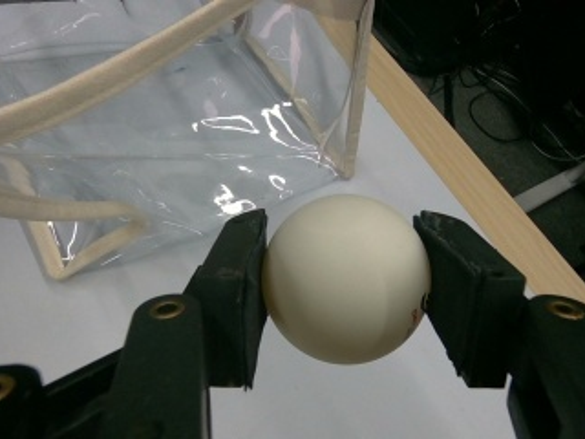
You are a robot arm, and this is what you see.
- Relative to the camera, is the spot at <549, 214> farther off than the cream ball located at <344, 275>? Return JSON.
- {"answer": true}
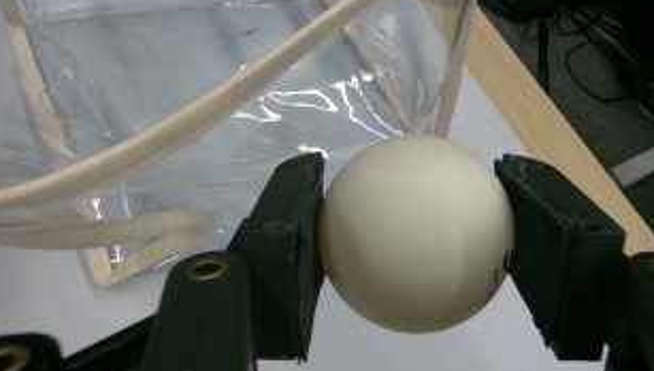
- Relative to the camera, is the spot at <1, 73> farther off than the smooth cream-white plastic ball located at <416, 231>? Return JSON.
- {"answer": true}
